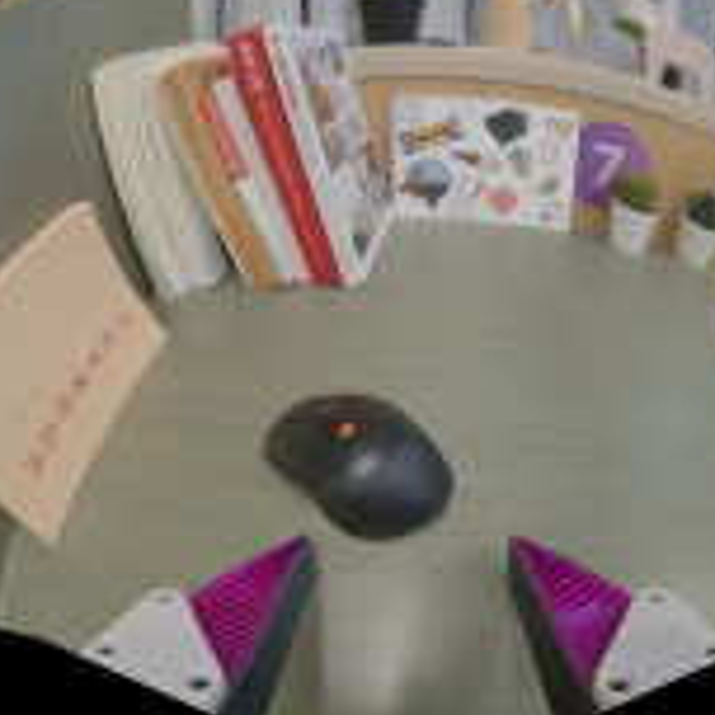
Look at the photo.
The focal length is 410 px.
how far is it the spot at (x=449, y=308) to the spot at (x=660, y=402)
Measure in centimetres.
18.8
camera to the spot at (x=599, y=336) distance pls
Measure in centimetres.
29.4
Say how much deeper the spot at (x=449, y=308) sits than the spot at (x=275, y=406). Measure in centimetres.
6.0
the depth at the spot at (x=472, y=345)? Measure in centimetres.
30.0
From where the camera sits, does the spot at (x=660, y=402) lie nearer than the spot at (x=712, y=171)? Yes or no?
Yes
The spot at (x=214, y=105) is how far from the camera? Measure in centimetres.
26.8
